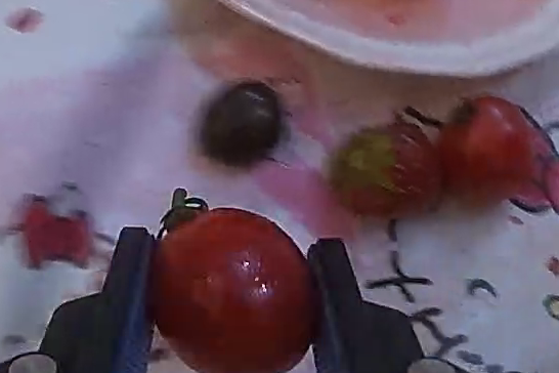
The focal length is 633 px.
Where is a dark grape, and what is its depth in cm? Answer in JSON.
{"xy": [242, 120], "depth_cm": 17.4}
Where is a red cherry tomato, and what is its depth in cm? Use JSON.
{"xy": [233, 296], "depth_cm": 10.1}
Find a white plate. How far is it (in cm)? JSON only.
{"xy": [429, 52], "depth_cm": 18.1}
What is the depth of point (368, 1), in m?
0.207
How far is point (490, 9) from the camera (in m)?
0.207
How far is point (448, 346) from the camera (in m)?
0.153
